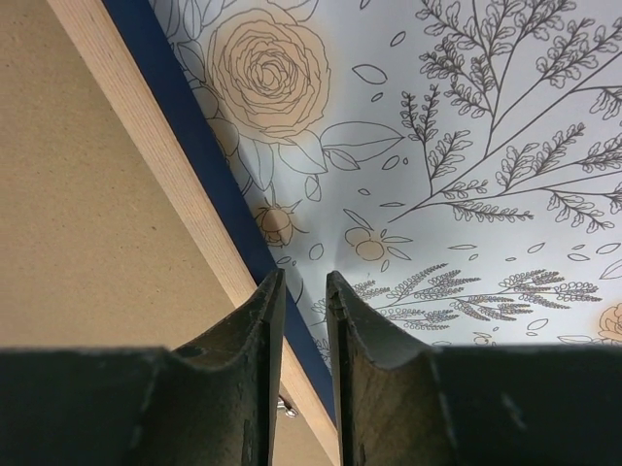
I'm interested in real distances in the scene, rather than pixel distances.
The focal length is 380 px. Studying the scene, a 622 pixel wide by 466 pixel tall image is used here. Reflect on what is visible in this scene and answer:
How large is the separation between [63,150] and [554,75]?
15.9cm

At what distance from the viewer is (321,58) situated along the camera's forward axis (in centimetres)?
10.8

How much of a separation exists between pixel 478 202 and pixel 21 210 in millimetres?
182

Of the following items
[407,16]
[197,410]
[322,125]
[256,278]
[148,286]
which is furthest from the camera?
[148,286]

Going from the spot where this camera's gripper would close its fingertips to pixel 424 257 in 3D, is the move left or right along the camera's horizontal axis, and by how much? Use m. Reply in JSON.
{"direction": "right", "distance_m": 0.045}

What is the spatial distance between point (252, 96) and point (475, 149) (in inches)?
2.77

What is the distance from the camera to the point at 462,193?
124 millimetres

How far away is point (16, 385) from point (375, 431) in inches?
1.93

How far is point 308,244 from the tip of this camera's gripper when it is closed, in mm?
14

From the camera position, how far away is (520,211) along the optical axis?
4.87 inches

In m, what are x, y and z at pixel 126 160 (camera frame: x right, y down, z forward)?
(-0.065, -0.026, 0.135)

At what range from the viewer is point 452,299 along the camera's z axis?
0.153 metres

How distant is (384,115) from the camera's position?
0.374ft

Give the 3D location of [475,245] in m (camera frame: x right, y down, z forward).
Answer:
(0.059, 0.004, 0.135)

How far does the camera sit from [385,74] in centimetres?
10.7

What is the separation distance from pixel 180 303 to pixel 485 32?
158 mm

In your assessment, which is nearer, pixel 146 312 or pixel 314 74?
pixel 314 74

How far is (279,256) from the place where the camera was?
15.8cm

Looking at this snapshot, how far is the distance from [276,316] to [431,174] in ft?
0.219

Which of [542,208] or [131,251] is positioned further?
[131,251]

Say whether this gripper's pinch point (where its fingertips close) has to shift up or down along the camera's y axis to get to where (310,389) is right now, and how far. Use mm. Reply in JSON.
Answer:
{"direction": "down", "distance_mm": 55}

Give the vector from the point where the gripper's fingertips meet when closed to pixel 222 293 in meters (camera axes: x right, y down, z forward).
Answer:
(-0.036, 0.009, 0.018)

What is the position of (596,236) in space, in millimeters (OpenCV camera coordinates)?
(94, 1, 123)

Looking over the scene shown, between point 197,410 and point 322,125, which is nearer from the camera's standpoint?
point 197,410

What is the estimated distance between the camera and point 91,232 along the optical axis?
6.32 inches

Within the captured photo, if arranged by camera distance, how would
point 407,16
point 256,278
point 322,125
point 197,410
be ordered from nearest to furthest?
1. point 197,410
2. point 407,16
3. point 322,125
4. point 256,278

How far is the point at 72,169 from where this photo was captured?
0.141 metres
